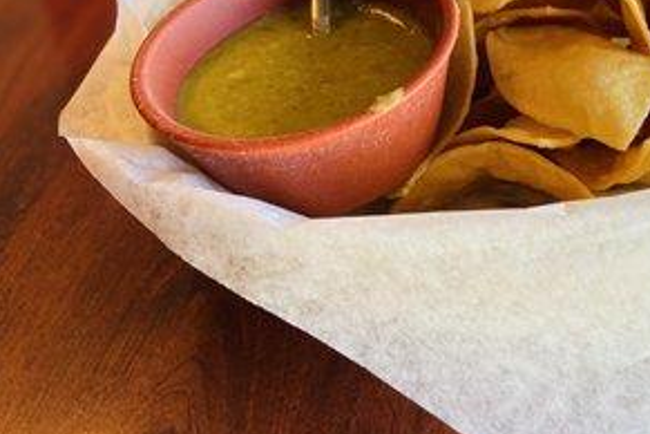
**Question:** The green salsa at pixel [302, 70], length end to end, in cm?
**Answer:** 8.4 cm

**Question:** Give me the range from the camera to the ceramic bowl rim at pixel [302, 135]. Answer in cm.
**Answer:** 42.6 cm

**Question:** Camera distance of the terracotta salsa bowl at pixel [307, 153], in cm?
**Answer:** 42.7 cm

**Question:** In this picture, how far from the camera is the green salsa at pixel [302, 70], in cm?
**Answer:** 47.8 cm

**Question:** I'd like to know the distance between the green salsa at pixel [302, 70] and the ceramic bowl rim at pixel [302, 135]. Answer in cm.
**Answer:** 5.6 cm

